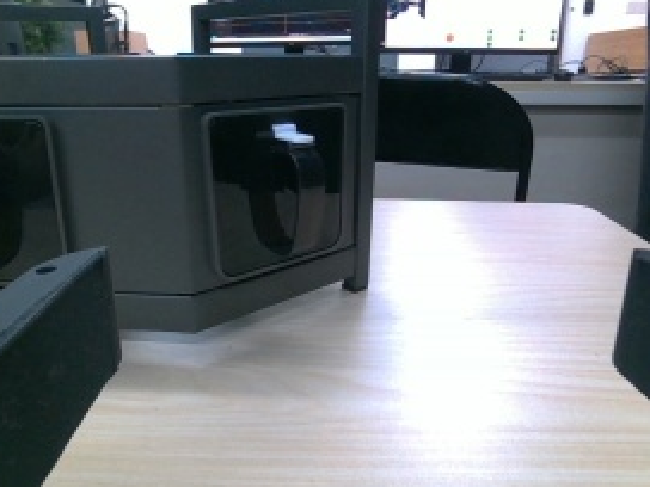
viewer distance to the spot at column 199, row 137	156 millimetres
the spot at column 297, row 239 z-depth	176 millimetres
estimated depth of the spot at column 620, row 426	144 millimetres
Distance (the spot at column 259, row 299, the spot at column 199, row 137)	63 millimetres
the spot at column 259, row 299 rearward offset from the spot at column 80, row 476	66 millimetres
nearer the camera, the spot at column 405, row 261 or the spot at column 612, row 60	the spot at column 405, row 261
